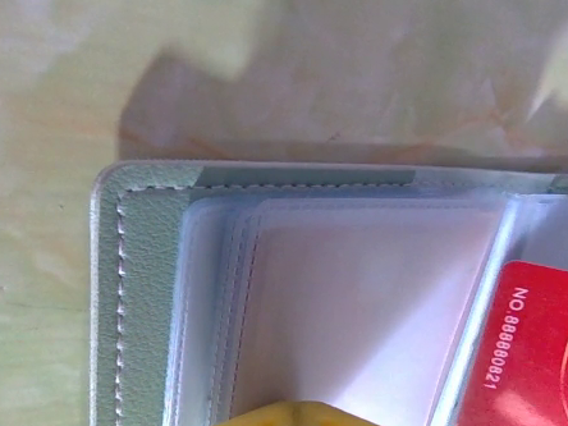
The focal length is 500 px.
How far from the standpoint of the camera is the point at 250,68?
0.248 ft

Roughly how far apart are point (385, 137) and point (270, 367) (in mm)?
46

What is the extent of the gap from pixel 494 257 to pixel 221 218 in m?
0.07

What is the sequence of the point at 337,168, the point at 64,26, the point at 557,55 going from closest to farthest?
the point at 64,26 < the point at 337,168 < the point at 557,55

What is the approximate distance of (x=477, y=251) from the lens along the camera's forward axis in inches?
4.37

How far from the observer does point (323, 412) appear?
8.3 cm

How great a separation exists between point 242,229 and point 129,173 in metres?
0.02

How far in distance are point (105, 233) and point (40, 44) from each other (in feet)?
0.08

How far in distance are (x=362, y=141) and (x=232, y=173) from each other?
1.07 inches

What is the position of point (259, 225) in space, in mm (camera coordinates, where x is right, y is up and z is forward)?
(-4, -2, 76)

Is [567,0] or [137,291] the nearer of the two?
[137,291]

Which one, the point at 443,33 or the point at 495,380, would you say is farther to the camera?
the point at 495,380

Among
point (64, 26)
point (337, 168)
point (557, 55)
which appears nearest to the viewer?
point (64, 26)

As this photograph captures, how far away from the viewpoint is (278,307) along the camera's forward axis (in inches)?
3.25

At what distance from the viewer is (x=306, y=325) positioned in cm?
8.8

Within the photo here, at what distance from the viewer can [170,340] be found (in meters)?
0.08

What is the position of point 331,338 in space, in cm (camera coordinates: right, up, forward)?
(0.9, -2.3, 9.3)

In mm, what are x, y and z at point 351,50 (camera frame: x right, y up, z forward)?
(11, 26, 83)

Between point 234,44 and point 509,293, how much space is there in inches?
3.40

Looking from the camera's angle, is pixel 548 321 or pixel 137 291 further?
pixel 548 321

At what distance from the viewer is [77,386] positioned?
3.11 inches

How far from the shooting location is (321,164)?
0.09m

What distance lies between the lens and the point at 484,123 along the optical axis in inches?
4.12
